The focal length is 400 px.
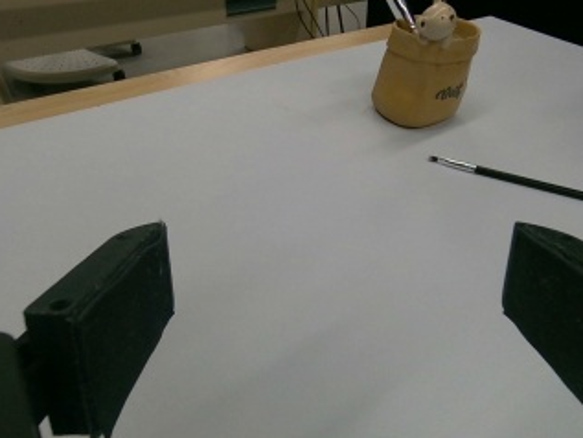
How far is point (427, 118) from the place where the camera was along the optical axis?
0.354 meters

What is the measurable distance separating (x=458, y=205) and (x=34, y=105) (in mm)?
432

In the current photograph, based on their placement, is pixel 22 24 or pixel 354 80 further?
pixel 22 24

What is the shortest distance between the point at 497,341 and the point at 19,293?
262 millimetres

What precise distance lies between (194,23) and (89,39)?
14.33 inches

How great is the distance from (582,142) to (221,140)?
32.3cm

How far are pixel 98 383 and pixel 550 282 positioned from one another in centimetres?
8.7

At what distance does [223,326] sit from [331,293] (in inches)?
2.49

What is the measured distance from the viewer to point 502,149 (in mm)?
342

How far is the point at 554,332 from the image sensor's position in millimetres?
80

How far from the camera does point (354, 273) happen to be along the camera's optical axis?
24.0 cm

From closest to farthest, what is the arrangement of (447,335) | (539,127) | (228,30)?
1. (447,335)
2. (539,127)
3. (228,30)

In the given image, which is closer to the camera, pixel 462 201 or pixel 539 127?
pixel 462 201

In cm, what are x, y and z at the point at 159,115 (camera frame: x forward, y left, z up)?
(37.5, 12.4, 9.7)

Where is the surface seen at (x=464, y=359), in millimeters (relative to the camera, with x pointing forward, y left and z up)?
(199, -87, -71)

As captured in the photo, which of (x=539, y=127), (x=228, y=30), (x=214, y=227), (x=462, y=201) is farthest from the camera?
(x=228, y=30)

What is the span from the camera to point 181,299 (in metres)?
0.224

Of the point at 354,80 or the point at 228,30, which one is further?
the point at 228,30

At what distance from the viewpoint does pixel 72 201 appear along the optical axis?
0.926 ft

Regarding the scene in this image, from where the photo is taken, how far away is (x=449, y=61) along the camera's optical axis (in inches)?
12.81

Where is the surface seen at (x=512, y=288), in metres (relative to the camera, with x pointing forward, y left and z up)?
(0.094, -0.053, -0.016)

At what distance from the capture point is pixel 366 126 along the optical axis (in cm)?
36.8

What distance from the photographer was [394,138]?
353 mm
